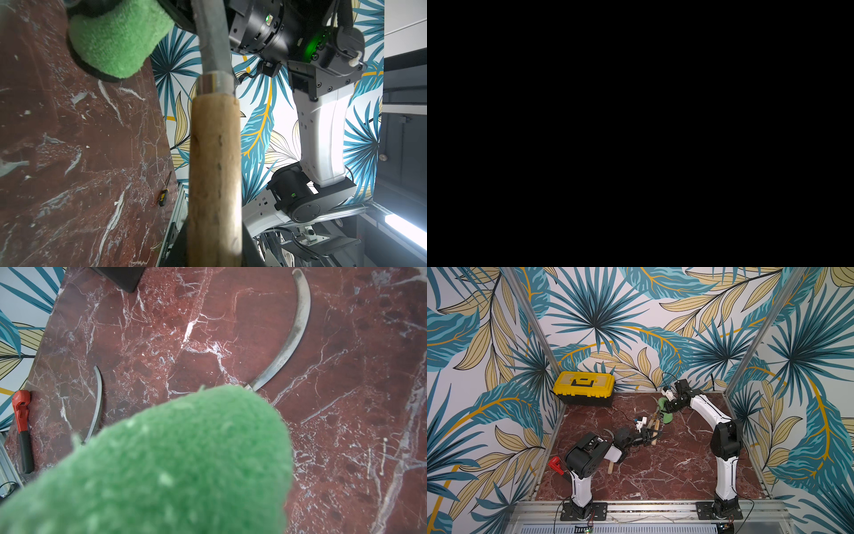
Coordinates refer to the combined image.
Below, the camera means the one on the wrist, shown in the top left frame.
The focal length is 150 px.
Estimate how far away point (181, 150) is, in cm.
68.1
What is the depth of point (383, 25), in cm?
59.9
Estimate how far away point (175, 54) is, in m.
0.60
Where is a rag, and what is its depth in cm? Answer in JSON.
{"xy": [118, 39], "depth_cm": 9.5}
